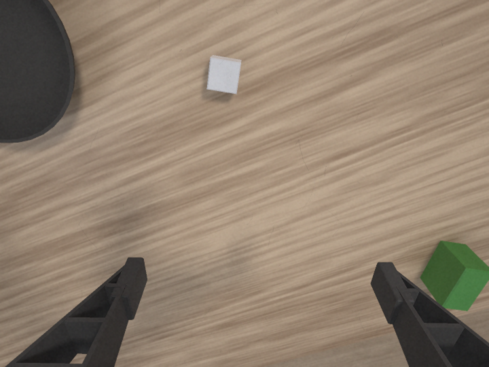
Aligning the claw with the block @ column 223, row 74 in the tool frame takes 24 millimeters to the left and 51 millimeters up.
The distance between the lens and the block @ column 223, row 74 is 256 millimeters.
Taken left-right from the claw, the block @ column 455, row 275 is located 214 millimeters to the right.
Checking pixel column 466, row 162 against pixel column 134, row 182, the one nearer my gripper is pixel column 134, row 182.
From the end effector fingertips to pixel column 375, row 26 it is 233 millimeters.
The depth of the block @ column 455, row 275 is 329 millimeters.
In end-effector coordinates, the vertical delta from the gripper's pointing axis to the block @ column 455, row 275 is 146 millimeters down.
